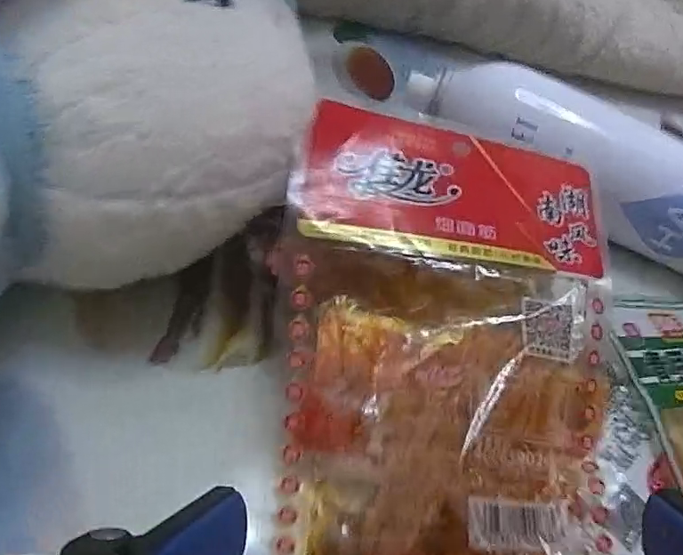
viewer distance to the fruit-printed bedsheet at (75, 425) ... 7.6 in
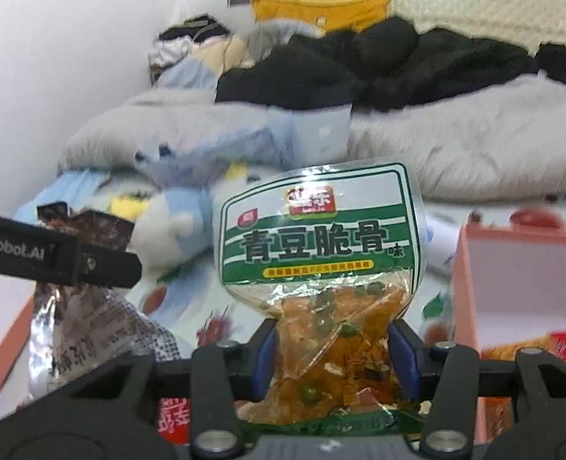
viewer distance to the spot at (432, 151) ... 23.2 in
